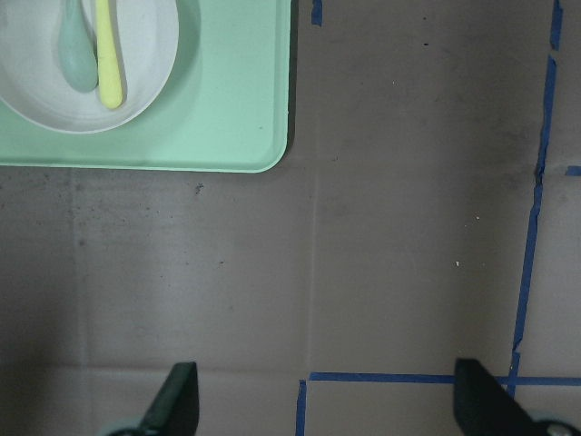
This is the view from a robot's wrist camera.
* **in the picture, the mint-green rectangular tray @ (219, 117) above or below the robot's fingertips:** Above.
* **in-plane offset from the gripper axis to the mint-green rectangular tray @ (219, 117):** 8.6 cm left and 12.9 cm up.
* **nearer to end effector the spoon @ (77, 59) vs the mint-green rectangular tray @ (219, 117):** The mint-green rectangular tray.
